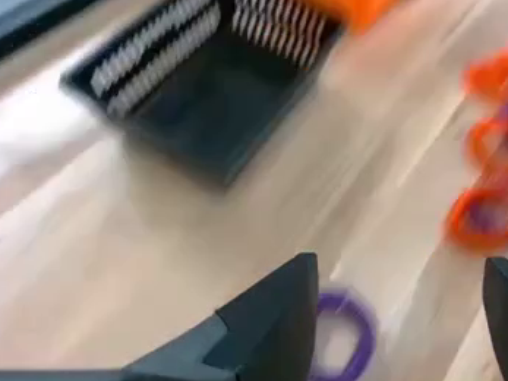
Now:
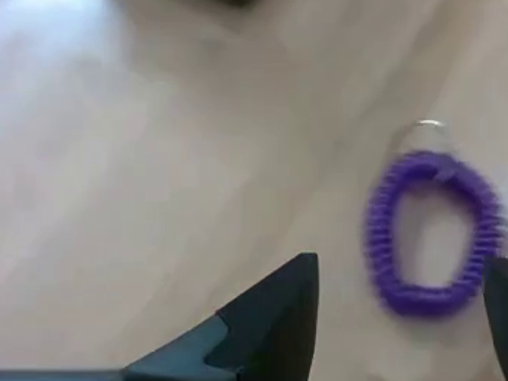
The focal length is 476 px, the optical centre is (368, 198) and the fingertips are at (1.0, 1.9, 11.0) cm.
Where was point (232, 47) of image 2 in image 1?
[216, 215]
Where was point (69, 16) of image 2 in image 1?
[105, 188]
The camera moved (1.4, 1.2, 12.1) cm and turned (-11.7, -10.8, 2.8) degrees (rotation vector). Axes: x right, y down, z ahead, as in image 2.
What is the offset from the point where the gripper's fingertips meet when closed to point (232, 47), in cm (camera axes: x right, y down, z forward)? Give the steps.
Same point in image 1: (216, 215)
Lens distortion: small
Without the rotation = (216, 215) rotated by (11.7, 10.8, -2.8) degrees = (308, 123)
Disparity in x = 308 − 232 = 76 px
Pixels from centre = 308 − 368 = -60 px
Depth = (focal length × move right − pixels from centre × move ahead) / disparity = (476 × 1.4 − (-60) × 12.1) / 76 = (666.4 − (-726)) / 76 = 1392.4 / 76 = 18.3 cm
Right of the camera = (x − centre x) × depth / focal length = (232 − 368) × 18.3 / 476 = -5.2 cm
Down from the camera = (y − centre y) × depth / focal length = (47 − 198) × 18.3 / 476 = -5.8 cm
From the fingertips = (right, down, depth) − fingertips = (-5.2, -5.8, 18.3) − (1.0, 1.9, 11.0) = (-6.2, -7.7, 7.3) cm
Would the fingertips close on that exact spot? no
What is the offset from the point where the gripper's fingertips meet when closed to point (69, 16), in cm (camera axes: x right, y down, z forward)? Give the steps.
Same point in image 1: (105, 188)
Lens distortion: small
Without the rotation = (105, 188) rotated by (11.7, 10.8, -2.8) degrees = (206, 104)
Disparity in x = 206 − 69 = 137 px
Pixels from centre = 206 − 368 = -162 px
Depth = (focal length × move right − pixels from centre × move ahead) / disparity = (476 × 1.4 − (-162) × 12.1) / 137 = (666.4 − (-1960.2)) / 137 = 2626.6 / 137 = 19.2 cm
Right of the camera ≈ -12.2 cm
Down from the camera ≈ -7.4 cm
From the fingertips = (right, down, depth) − fingertips = (-12.2, -7.4, 19.2) − (1.0, 1.9, 11.0) = (-13.2, -9.3, 8.2) cm
Would the fingertips close on that exact spot? no
